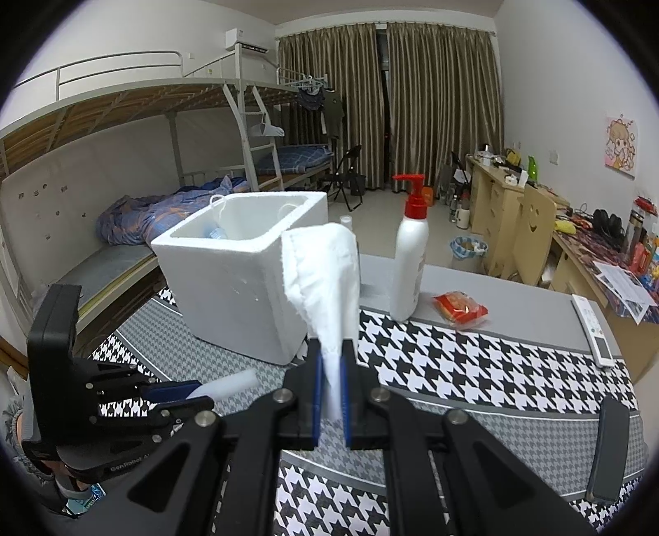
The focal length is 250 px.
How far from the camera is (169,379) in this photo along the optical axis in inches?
10.64

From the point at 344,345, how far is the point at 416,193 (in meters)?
0.23

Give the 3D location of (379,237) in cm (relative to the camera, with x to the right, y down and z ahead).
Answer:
(45.5, -39.6, 227.6)

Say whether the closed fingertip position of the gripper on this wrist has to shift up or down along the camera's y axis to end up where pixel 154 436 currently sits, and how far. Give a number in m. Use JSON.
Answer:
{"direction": "down", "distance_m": 0.070}

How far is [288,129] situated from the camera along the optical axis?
11.598 ft

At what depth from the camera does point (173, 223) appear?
47.33 inches

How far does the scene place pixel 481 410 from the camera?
219 millimetres

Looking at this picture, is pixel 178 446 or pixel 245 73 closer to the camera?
pixel 178 446

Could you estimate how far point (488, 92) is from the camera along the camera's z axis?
2.17 m

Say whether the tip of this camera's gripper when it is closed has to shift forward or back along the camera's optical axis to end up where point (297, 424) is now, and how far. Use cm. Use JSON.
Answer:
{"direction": "back", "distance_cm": 6.1}

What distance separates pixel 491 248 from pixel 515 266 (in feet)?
1.84

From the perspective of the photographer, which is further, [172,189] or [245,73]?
[245,73]

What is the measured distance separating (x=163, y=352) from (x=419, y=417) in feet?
1.23

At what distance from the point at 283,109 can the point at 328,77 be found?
914mm

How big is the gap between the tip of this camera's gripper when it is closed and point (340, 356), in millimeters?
25

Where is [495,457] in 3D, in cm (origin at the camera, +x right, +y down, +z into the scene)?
(4.4, 4.7, 4.4)

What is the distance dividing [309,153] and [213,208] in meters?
3.33

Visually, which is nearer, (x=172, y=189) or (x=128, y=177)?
(x=128, y=177)

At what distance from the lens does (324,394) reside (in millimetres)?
103

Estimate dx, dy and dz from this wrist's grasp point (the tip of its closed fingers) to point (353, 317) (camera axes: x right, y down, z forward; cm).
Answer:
(1.0, -1.9, -1.1)

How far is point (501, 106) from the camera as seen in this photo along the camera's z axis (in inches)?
86.48

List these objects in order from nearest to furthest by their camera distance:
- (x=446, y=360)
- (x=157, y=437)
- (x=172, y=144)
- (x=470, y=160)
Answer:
1. (x=157, y=437)
2. (x=446, y=360)
3. (x=172, y=144)
4. (x=470, y=160)

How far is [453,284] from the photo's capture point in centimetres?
41.1

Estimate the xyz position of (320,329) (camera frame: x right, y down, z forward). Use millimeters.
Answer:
(-4, 22, 111)

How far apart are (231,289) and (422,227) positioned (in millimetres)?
223

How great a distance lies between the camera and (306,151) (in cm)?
326.2

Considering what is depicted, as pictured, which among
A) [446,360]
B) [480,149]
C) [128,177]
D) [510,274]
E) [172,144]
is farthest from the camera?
[480,149]
